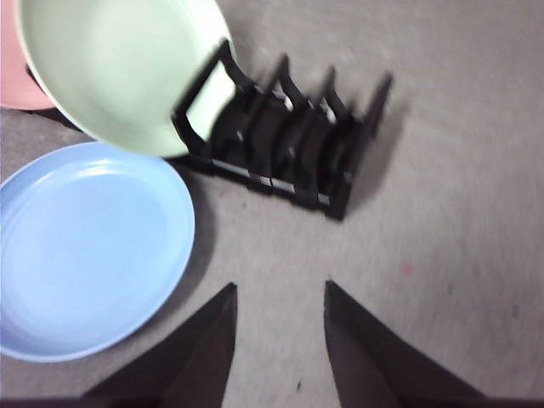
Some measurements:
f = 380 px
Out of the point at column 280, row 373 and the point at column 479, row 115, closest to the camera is the point at column 280, row 373.
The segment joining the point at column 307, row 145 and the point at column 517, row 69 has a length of 269 millimetres.
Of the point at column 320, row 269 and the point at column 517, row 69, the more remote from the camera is the point at column 517, row 69.
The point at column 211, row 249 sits 347 millimetres from the camera.
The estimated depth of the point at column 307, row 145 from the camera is 373 millimetres.
